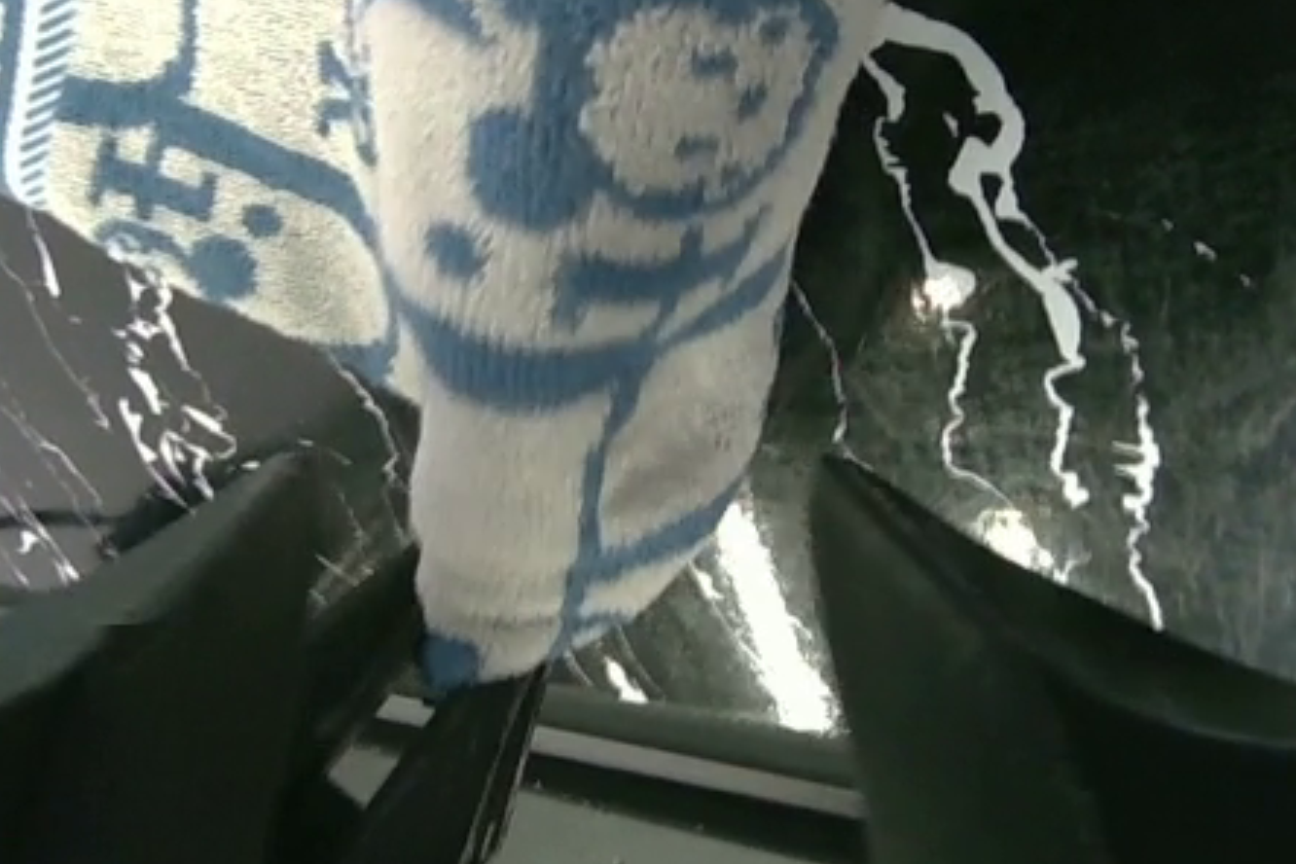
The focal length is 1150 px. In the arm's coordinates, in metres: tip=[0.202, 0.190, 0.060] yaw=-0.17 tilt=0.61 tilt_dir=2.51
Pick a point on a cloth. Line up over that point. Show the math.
Cloth: pixel (450, 68)
Going straight down, the gripper lands at: (561, 485)
Gap right in the picture ≈ -0.003 m
Gap up in the picture ≈ 0.060 m
Picture right, in the arm's axes = (cos(yaw), sin(yaw)) = (cos(-0.17), sin(-0.17)) = (0.986, -0.169)
Picture up, in the arm's axes = (-sin(yaw), cos(yaw)) = (0.169, 0.986)
Move = gap right · picture right + gap up · picture up = -0.003 · (0.986, -0.169) + 0.060 · (0.169, 0.986) = (0.007, 0.060) m
Goal = tip + move = (0.202, 0.190) + (0.007, 0.060) = (0.209, 0.250) m
Distance to move = √(0.007² + 0.060²) = 0.060 m
Lined up before moving (within 0.02 m)? 0.060 ≥ 0.02, so no
